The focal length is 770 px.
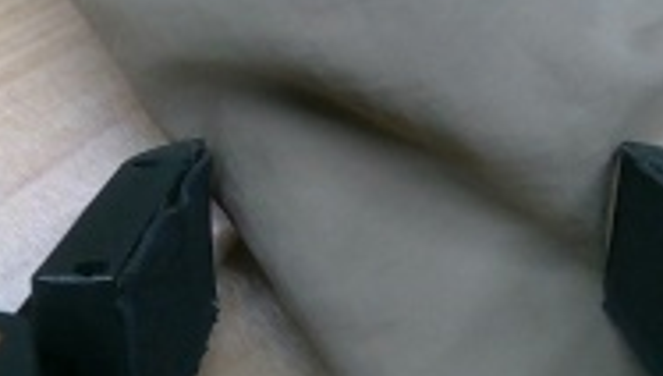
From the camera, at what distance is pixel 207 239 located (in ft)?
0.294

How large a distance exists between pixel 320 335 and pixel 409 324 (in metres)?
0.011

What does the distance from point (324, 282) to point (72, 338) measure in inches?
1.23

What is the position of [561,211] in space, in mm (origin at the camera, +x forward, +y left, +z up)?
(95, -28, -3)

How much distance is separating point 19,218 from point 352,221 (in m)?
0.052

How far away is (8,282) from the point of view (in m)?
0.110

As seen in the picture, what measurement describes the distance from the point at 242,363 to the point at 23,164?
45 mm

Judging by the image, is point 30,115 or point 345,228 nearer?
point 345,228

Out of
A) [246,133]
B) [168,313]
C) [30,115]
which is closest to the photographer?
[168,313]

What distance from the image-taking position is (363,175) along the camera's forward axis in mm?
96

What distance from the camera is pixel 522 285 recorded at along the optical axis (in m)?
0.093

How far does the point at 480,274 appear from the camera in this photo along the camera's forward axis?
0.093 meters

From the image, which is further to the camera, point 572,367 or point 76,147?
point 76,147

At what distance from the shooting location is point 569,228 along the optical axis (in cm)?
9.5

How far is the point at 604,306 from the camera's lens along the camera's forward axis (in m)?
0.092

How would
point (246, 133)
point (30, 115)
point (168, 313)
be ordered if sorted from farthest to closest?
point (30, 115), point (246, 133), point (168, 313)

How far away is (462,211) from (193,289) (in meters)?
0.034

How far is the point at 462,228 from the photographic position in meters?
0.095

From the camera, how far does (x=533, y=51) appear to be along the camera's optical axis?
0.100 m

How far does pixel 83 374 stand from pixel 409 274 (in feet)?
0.128

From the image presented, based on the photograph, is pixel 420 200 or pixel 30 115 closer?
pixel 420 200

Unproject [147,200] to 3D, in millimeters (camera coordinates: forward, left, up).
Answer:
(81, 19, -1)

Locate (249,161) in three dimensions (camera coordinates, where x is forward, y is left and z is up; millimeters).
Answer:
(97, 10, 3)
